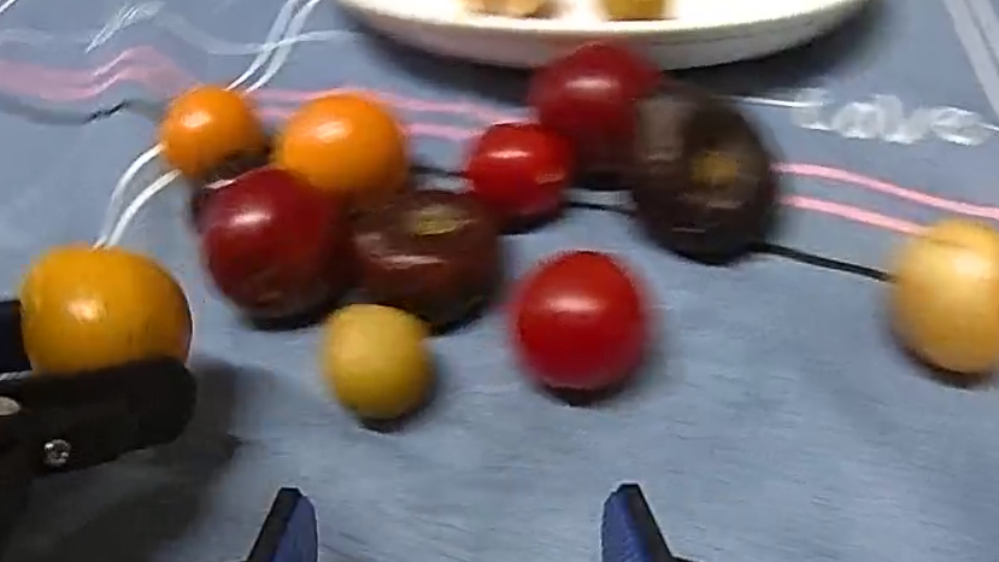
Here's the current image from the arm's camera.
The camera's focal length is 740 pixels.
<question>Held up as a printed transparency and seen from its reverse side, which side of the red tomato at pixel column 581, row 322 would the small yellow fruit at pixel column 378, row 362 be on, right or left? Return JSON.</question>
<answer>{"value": "right"}</answer>
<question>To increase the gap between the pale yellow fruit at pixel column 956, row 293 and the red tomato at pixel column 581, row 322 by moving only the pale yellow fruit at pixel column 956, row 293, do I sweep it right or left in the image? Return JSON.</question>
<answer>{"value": "right"}</answer>
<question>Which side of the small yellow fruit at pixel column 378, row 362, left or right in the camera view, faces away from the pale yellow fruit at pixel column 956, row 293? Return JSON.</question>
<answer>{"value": "left"}</answer>
